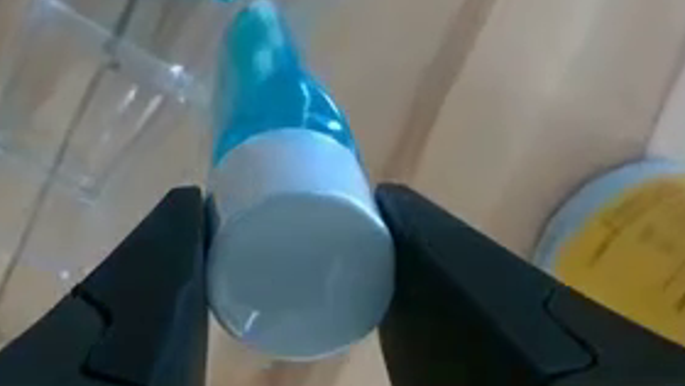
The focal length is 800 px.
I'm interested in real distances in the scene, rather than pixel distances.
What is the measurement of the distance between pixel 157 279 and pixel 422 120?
0.256 meters

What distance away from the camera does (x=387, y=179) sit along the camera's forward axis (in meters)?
0.330

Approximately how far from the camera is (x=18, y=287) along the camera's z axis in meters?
0.292

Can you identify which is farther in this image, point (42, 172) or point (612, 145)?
point (612, 145)

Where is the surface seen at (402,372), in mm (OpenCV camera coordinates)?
(6, 20, 96)

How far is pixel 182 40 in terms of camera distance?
279mm

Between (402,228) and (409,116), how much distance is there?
0.760ft

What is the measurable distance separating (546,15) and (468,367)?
0.896 feet

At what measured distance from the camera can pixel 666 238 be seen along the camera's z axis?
0.313 m

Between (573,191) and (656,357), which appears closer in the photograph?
(656,357)

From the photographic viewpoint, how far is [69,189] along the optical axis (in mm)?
285

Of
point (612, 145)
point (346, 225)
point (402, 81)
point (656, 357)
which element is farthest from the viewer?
point (612, 145)

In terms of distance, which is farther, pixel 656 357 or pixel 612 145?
pixel 612 145

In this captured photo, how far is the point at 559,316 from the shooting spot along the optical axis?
75mm

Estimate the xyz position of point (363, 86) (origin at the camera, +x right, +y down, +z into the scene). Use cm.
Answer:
(0.7, -4.2, 31.1)

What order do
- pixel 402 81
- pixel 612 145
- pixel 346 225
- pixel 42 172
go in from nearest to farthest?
1. pixel 346 225
2. pixel 42 172
3. pixel 402 81
4. pixel 612 145

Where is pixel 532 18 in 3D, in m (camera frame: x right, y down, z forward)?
(0.075, -0.070, 0.326)

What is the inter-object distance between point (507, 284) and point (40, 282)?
25.1 cm

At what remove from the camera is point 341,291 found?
9.7 centimetres

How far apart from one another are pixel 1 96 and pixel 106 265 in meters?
0.213

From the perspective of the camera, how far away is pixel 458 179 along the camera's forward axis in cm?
34.0

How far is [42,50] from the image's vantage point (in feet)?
0.867

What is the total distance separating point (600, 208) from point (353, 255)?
0.268m
